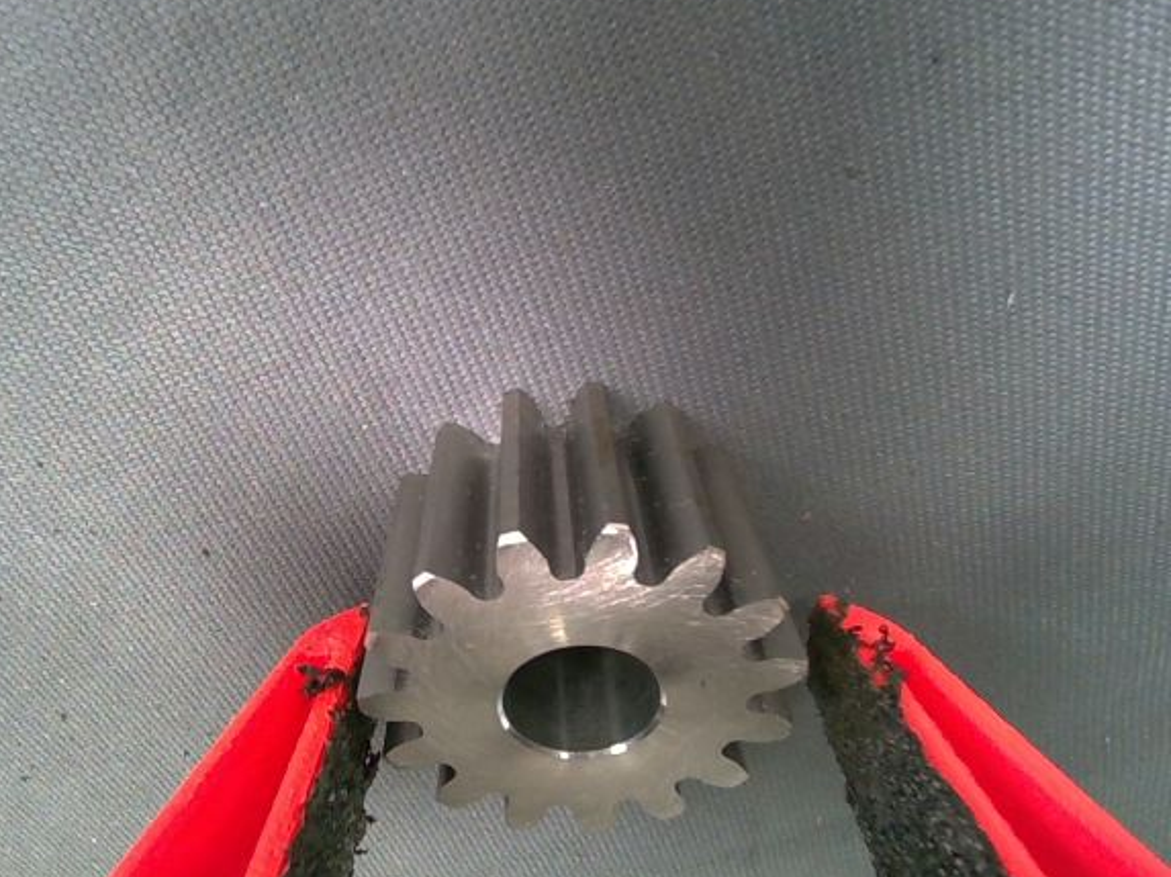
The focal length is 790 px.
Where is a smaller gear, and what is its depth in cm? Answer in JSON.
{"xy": [579, 632], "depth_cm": 7.1}
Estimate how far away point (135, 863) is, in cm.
5.9
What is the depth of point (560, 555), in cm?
7.0
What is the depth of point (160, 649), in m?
0.106
